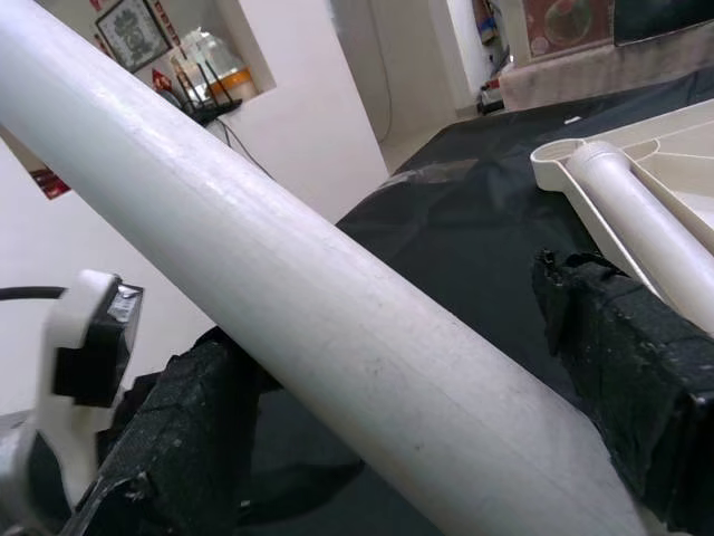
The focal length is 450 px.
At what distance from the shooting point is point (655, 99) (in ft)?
1.76

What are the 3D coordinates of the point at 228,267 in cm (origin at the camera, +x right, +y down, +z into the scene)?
(-2.2, 0.1, 7.8)

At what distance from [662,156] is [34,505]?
1.499 feet

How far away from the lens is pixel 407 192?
59.1 cm

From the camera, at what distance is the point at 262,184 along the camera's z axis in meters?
0.09

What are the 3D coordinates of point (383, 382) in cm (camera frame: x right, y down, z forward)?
(0.4, 1.9, 7.3)

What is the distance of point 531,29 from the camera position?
0.92 m

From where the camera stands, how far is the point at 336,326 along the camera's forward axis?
0.07m

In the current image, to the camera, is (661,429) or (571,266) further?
(571,266)

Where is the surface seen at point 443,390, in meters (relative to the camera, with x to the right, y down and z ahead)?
(0.014, 0.020, 0.073)

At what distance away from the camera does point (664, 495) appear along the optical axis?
0.208ft

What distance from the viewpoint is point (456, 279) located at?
1.247 feet

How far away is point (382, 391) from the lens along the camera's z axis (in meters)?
0.07

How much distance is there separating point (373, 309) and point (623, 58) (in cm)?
97.2

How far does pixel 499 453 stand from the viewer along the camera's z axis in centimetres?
7.1

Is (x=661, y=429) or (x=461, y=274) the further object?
(x=461, y=274)

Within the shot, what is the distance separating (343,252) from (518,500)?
49 mm

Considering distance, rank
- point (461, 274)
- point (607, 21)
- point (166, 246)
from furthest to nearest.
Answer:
point (607, 21) → point (461, 274) → point (166, 246)

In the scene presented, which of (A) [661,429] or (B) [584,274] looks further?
(B) [584,274]

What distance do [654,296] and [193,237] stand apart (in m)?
0.08

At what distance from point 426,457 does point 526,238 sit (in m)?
0.35

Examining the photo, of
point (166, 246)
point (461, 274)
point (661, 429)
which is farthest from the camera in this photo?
point (461, 274)
